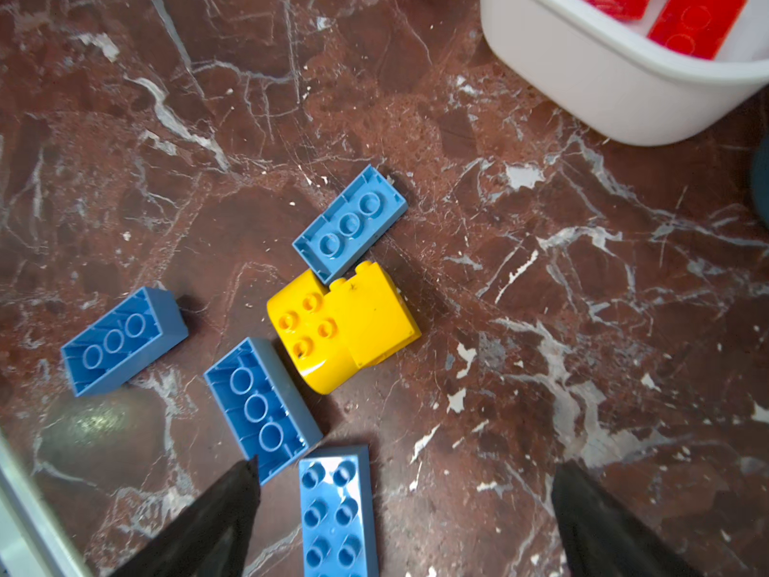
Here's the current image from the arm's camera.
Panning which way, left or right, would bring the marble at pixel (601, 299) through the centre of the view before it exits?
(A) left
(B) right
-> B
Which direction, right or left, do you sweep the marble at pixel (601, 299) to get it closer to the gripper, as the camera sees it?
(A) right
(B) left
-> B
